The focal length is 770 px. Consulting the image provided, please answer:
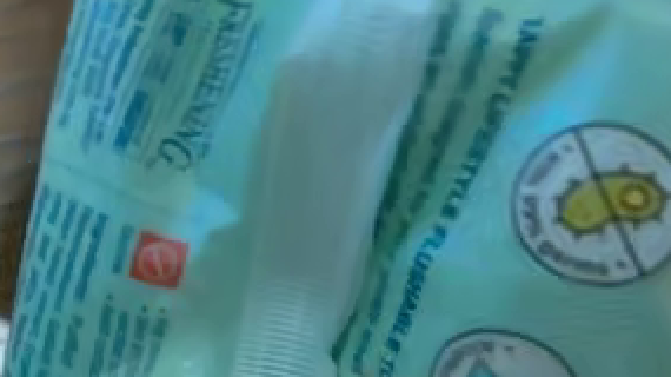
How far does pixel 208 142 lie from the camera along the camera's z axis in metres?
0.085

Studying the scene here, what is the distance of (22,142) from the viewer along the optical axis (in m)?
0.106

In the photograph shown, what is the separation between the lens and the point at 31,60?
0.104 metres

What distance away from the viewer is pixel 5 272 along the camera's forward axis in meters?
0.110
